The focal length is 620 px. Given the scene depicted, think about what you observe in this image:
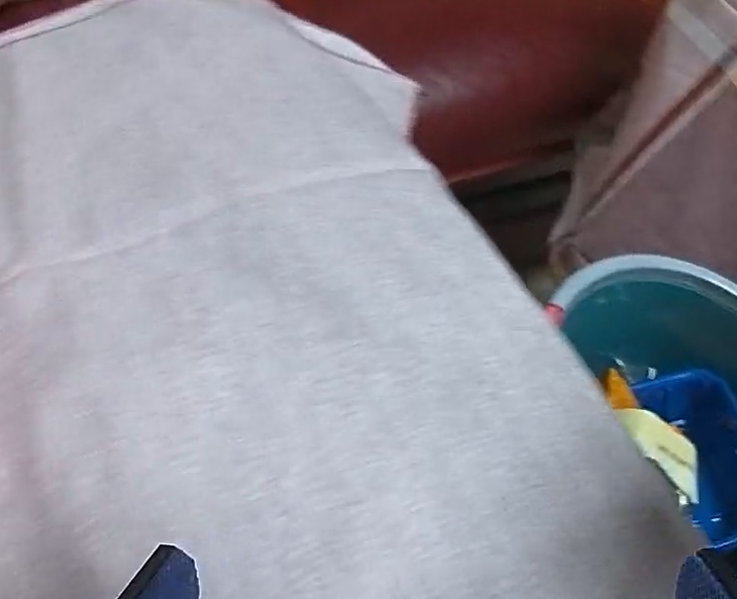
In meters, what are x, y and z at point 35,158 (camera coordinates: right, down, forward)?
(-0.173, -0.078, 0.284)

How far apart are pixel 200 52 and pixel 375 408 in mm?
260

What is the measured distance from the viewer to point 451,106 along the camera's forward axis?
1.758 ft

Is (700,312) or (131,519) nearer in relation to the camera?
(131,519)

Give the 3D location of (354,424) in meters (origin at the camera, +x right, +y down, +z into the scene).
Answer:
(-0.005, 0.044, 0.216)

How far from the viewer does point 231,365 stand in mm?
224

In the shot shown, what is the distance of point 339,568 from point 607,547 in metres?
0.095

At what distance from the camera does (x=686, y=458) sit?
365 mm

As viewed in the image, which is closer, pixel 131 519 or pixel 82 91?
pixel 131 519

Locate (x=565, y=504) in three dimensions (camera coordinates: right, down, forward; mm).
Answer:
(70, 72, 204)

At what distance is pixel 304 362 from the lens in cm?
22.8

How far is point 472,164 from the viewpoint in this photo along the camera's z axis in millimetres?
560

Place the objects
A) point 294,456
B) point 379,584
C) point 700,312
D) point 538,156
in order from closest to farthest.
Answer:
point 379,584 → point 294,456 → point 700,312 → point 538,156

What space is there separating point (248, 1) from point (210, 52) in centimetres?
8.3

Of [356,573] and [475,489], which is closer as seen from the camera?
[356,573]

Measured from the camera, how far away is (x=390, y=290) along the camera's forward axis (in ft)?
0.830

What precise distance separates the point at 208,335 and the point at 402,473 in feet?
0.293

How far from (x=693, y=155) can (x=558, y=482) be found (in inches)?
11.26

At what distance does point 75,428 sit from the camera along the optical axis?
0.200 metres

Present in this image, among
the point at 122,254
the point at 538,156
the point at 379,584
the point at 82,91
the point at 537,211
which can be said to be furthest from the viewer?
the point at 537,211

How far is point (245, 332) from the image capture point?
0.233m

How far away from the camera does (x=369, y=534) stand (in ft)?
0.627

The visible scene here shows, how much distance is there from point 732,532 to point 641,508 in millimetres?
223
